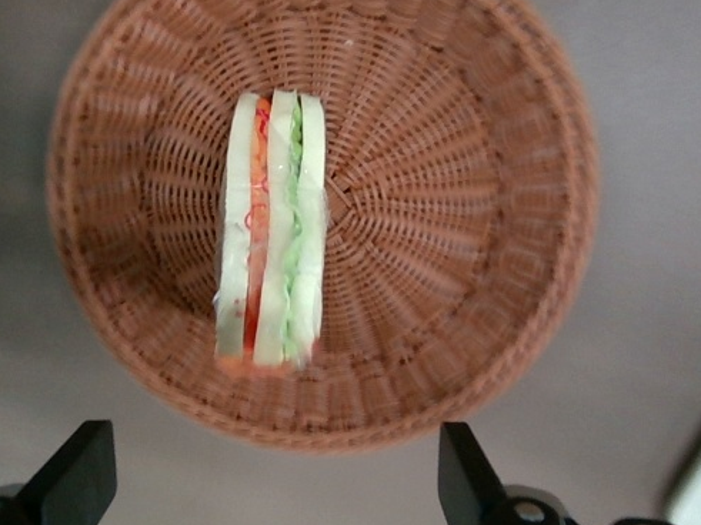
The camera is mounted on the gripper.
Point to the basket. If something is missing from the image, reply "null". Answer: (504, 74)
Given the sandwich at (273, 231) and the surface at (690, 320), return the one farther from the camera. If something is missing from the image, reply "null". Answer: The surface at (690, 320) is deeper.
